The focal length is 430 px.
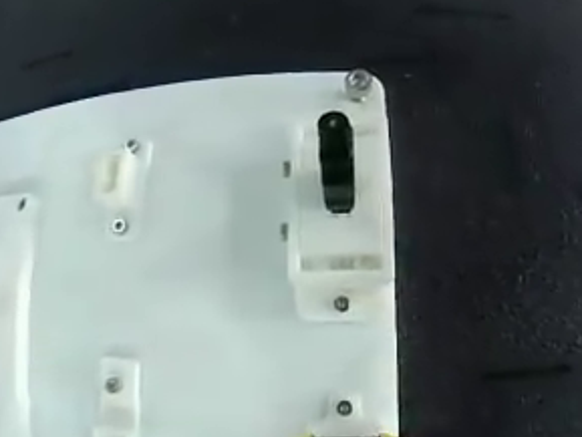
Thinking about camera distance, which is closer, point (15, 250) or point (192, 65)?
point (15, 250)

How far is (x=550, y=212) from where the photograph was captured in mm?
142

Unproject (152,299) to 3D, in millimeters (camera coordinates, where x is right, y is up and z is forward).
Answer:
(-48, -26, 139)

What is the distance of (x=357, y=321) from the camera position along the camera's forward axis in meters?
0.127

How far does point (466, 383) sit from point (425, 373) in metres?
0.015

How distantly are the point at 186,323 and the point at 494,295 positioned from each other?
0.106 metres

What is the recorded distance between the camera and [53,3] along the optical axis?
214 millimetres

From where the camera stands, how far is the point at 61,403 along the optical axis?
0.132m

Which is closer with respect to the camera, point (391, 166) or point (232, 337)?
point (232, 337)

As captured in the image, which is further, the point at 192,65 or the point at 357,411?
the point at 192,65

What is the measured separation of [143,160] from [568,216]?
0.164 m

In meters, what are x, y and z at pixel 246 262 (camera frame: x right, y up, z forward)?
(-0.015, -0.014, 0.139)

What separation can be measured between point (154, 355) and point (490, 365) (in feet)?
0.378

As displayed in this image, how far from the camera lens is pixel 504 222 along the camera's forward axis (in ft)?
0.468

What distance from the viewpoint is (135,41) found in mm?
189

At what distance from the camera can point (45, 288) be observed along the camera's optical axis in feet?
0.478

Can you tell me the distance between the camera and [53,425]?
0.425ft
